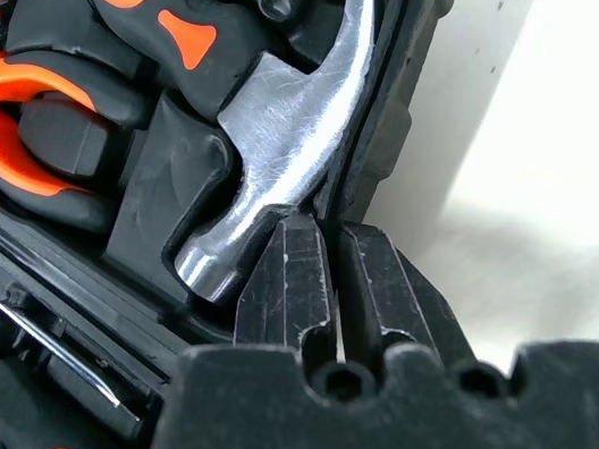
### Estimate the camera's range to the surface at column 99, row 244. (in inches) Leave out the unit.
5.3

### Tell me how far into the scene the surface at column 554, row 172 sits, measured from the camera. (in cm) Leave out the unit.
10.9

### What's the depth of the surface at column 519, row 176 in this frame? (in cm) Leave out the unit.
11.2

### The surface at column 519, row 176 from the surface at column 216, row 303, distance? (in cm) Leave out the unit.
8.2

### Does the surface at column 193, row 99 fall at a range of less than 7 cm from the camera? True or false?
false

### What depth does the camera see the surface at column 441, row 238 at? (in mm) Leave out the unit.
119

